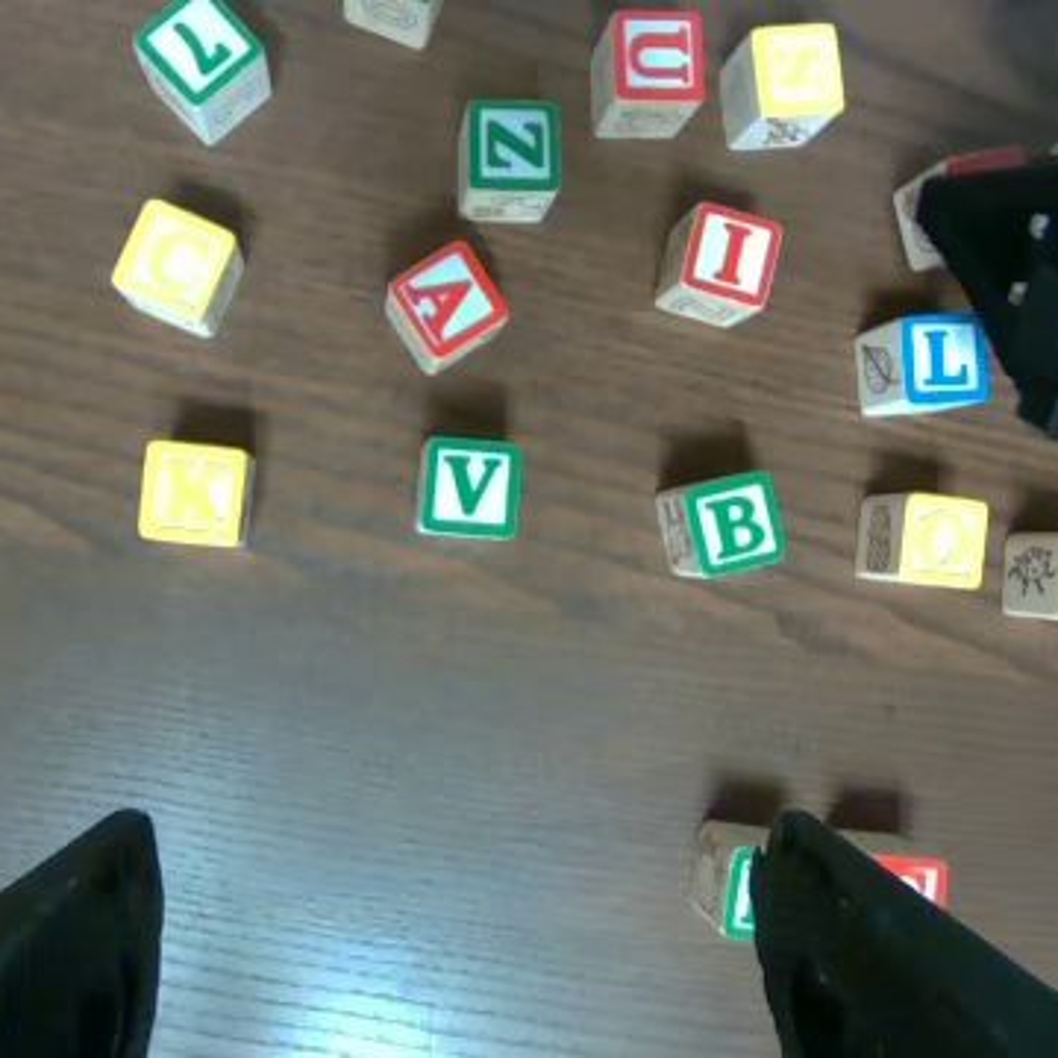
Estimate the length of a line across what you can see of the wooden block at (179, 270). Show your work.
Actual size ≈ 3.3 cm
Edge pixels: (159, 316), (202, 219)
Size in pixels = √((202 - 159)² + (316 - 219)²) = 106 px
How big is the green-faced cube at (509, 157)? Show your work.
Actual size ≈ 3.8 cm
Edge pixels: (509, 101), (509, 221)
Size in pixels = 221 - 101 = 120 px
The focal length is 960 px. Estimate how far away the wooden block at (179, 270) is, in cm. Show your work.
Distance from the camera = focal length × actual size / size in pixels = 960 × 3.3 / 106 = 29.9 cm
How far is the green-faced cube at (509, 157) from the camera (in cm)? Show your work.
Distance from the camera = focal length × actual size / size in pixels = 960 × 3.8 / 120 = 30.4 cm
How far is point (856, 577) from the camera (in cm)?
34.8
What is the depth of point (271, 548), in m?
0.326
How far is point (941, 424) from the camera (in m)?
0.352
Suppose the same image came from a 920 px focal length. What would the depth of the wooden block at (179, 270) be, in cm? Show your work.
Distance from the camera = focal length × actual size / size in pixels = 920 × 3.3 / 106 = 28.6 cm
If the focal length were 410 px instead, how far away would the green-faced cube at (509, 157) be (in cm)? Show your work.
Distance from the camera = focal length × actual size / size in pixels = 410 × 3.8 / 120 = 13.0 cm
